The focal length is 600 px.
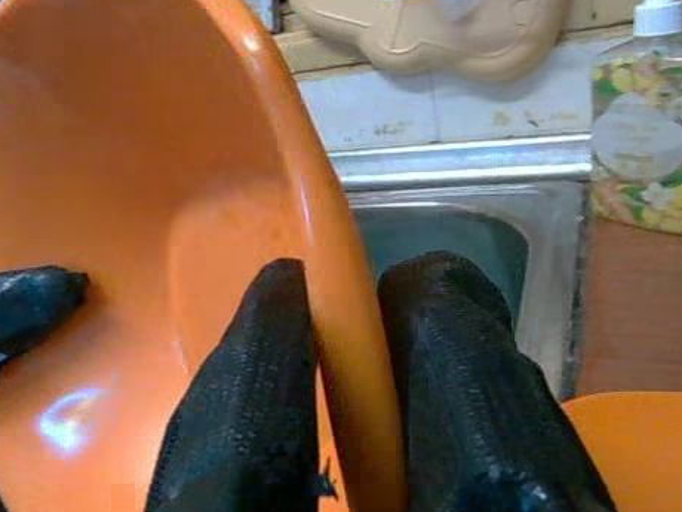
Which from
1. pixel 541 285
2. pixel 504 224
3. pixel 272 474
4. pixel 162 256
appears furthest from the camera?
pixel 504 224

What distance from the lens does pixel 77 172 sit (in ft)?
0.68

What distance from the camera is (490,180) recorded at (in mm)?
544

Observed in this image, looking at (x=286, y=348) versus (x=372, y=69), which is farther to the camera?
(x=372, y=69)

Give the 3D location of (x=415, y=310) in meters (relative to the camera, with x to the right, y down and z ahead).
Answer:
(0.009, 0.007, 0.076)

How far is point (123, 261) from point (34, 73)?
0.07 m

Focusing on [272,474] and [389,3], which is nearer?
[272,474]

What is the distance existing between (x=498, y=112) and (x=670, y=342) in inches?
11.43

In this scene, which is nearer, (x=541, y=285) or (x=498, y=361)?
(x=498, y=361)

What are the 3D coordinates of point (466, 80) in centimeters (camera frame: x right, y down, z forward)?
(11.7, -16.5, 55.7)

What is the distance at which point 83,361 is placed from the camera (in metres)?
0.22

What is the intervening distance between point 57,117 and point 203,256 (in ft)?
0.23

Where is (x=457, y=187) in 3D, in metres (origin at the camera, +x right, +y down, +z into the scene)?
(0.106, -0.063, 0.552)

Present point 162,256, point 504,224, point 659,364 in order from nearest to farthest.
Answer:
point 162,256, point 659,364, point 504,224

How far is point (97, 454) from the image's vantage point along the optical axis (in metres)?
0.21

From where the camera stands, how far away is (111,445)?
213mm

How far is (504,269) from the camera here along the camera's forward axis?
0.47 meters

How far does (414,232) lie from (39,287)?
1.239ft

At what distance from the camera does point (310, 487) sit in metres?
0.06

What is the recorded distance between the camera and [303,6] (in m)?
0.58

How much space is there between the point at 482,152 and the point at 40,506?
467mm

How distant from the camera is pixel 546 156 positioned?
1.748ft
